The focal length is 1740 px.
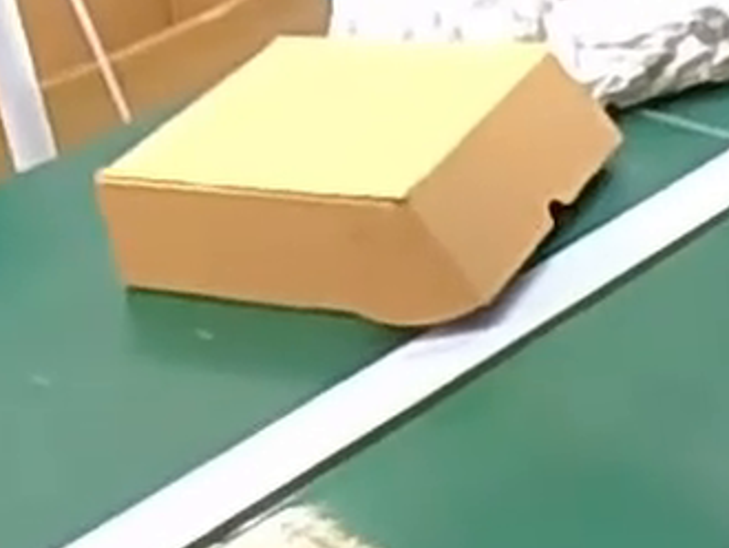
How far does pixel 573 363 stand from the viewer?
0.903 meters

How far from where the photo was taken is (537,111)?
3.204 feet

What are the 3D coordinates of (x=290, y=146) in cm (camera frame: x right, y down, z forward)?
(-4.1, -7.0, 97.0)

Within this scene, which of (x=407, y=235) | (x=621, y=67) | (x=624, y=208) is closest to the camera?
(x=407, y=235)

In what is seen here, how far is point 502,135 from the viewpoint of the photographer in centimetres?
94.0

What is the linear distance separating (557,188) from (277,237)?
165 mm

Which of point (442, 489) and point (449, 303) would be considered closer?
point (442, 489)

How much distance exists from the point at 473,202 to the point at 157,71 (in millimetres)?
1366

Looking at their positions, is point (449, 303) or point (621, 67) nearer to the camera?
point (449, 303)

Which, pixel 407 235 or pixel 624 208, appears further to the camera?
pixel 624 208

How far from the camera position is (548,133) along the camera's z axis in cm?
97.3

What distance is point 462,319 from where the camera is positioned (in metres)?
0.910

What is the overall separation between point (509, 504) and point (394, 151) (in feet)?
0.796

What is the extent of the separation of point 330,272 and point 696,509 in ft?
0.807

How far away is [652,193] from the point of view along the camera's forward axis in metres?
1.002

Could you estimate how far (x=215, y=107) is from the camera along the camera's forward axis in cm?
104.5

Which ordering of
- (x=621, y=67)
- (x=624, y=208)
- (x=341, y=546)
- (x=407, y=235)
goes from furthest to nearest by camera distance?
(x=621, y=67) > (x=624, y=208) > (x=407, y=235) > (x=341, y=546)

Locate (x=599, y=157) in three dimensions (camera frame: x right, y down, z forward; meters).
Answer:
(0.137, -0.067, 1.005)

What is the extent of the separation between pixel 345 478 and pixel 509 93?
10.25 inches

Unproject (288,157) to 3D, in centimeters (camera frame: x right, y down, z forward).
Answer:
(-4.1, -6.3, 95.5)

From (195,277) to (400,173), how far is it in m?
0.126

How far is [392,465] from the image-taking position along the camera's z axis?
80.7 cm

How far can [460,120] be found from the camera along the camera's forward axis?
94.8 centimetres
